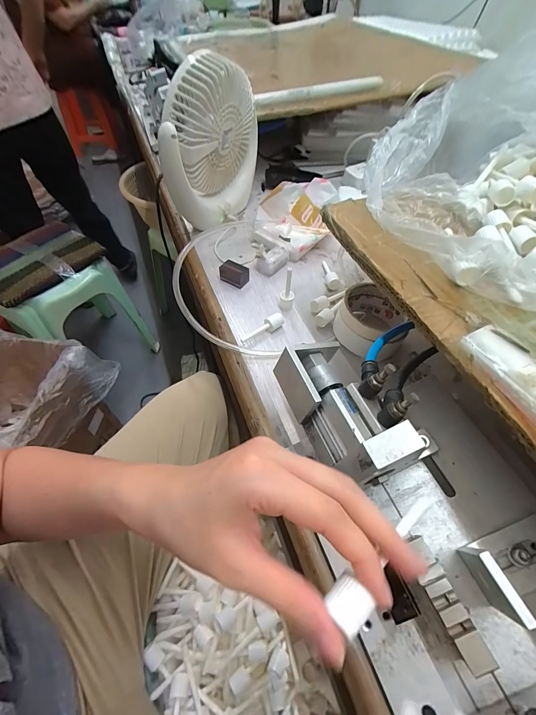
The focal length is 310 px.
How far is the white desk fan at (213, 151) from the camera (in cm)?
48.6
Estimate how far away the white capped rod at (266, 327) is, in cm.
39.9
